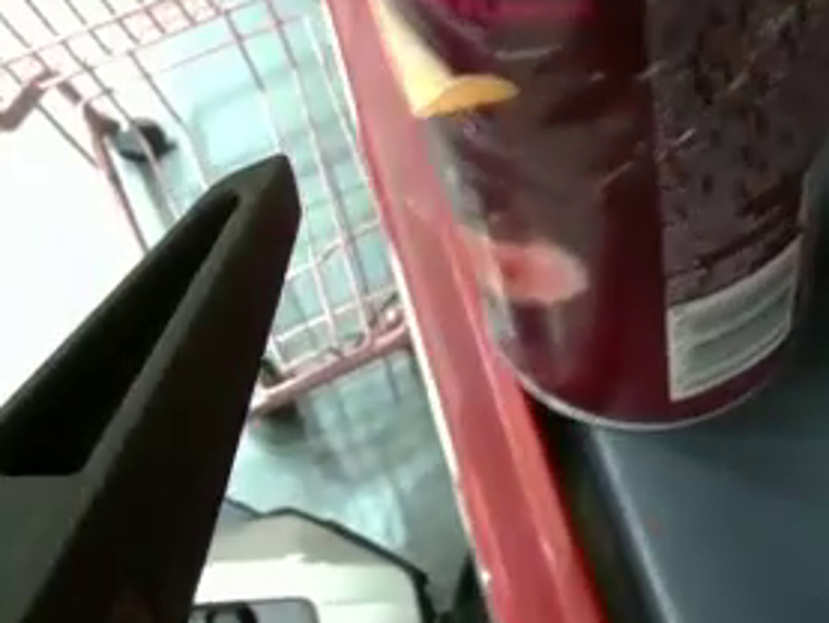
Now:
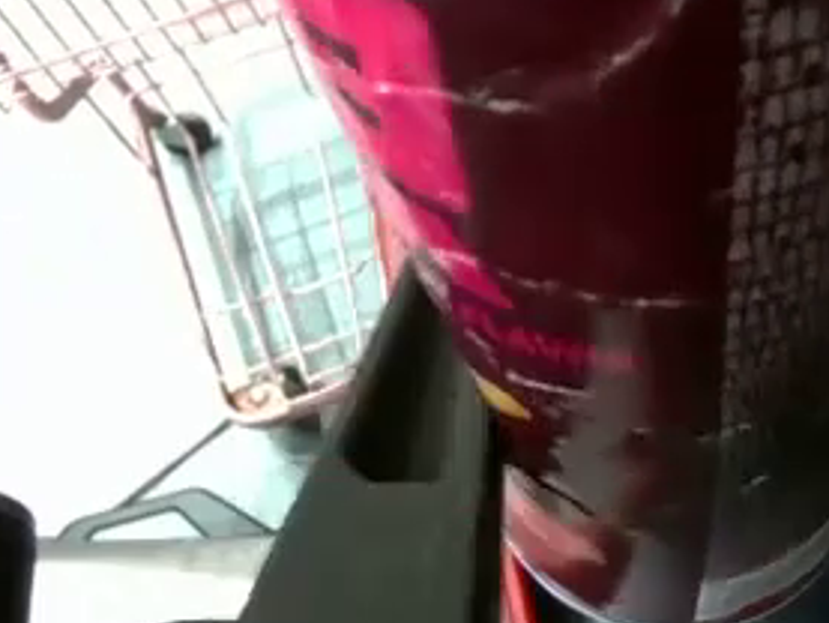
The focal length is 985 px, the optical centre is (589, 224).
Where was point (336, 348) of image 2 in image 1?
[308, 336]
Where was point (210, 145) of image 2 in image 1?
[167, 149]
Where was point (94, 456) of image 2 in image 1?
hidden
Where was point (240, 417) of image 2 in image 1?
hidden
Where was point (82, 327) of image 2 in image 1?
[51, 336]
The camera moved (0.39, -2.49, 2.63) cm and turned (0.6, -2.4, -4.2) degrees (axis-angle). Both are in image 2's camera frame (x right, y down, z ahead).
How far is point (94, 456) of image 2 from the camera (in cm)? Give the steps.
Match in image 1: hidden, so can't triangulate
Estimated depth: about 115.5 cm
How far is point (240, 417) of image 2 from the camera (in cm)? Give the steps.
Match in image 1: hidden, so can't triangulate
Estimated depth: about 113.0 cm
